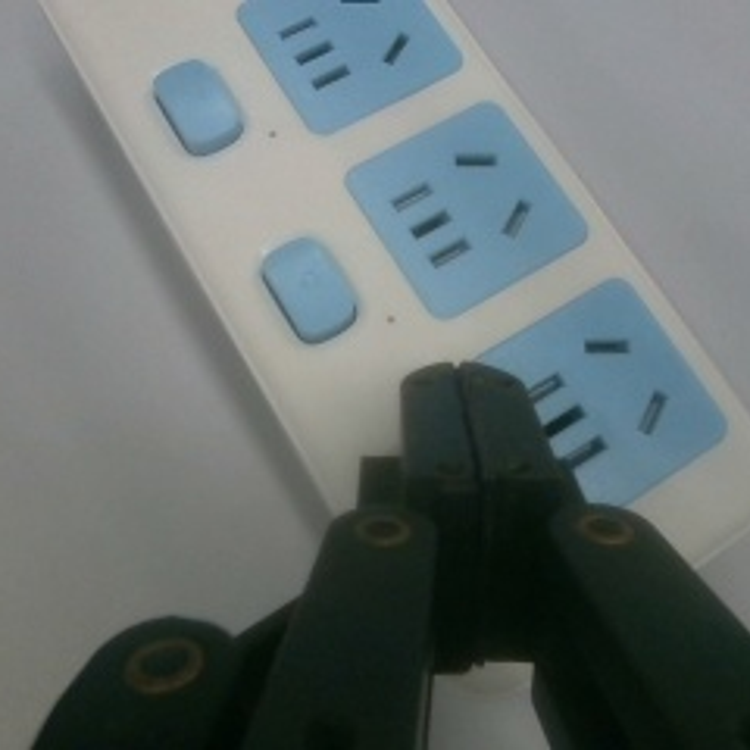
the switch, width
1.3 cm.
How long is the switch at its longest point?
1.9 cm.
